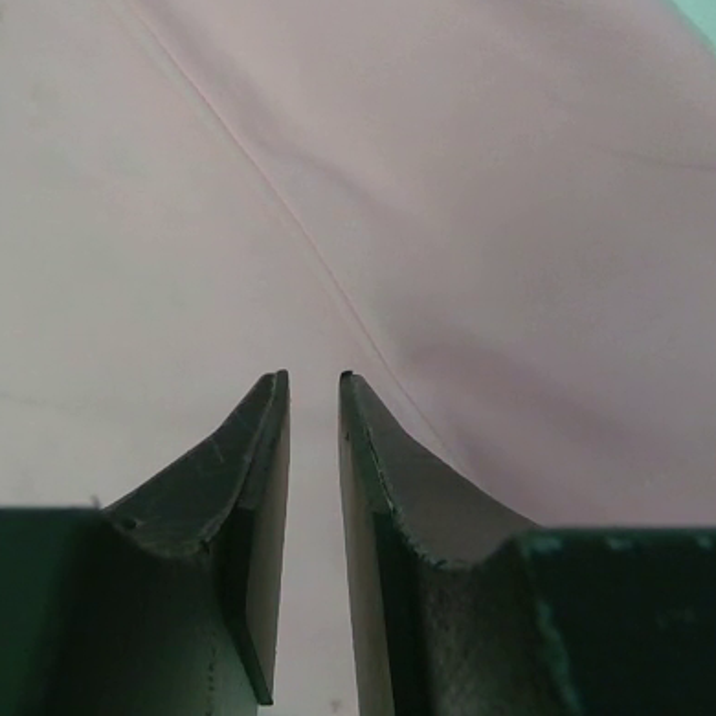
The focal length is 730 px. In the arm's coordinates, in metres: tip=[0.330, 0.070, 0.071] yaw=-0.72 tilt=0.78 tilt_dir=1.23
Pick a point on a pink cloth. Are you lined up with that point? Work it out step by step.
Pink cloth: at (101, 138)
Going straight down, the gripper lands at: (388, 333)
Gap right in the image ~ -0.095 m
Gap up in the image ~ 0.057 m
Image right, in the arm's axes = (cos(yaw), sin(yaw)) = (cos(-0.72), sin(-0.72)) = (0.752, -0.659)
Image up, in the arm's axes = (-sin(yaw), cos(yaw)) = (0.659, 0.752)
Move = gap right * image right + gap up * image up = -0.095 * (0.752, -0.659) + 0.057 * (0.659, 0.752) = (-0.034, 0.105) m
New position = tip + move = (0.330, 0.070) + (-0.034, 0.105) = (0.296, 0.175) m
Length of the move = sqrt((-0.034)**2 + 0.105**2) = 0.110 m
Lined up (within 0.02 m)? 0.110 >= 0.02, so no
